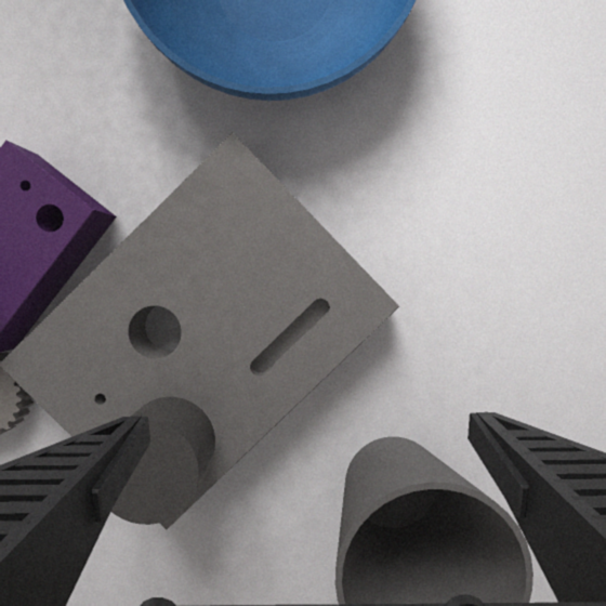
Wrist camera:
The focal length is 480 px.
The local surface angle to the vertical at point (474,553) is 8°.
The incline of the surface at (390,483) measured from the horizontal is 82°.
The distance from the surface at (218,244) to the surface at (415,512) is 20cm.
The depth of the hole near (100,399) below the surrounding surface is 1cm.
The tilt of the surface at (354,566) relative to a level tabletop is 82°.
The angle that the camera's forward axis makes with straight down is 3°.
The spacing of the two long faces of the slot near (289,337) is 1cm.
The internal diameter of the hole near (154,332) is 3cm.
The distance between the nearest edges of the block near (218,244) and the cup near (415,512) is 5cm.
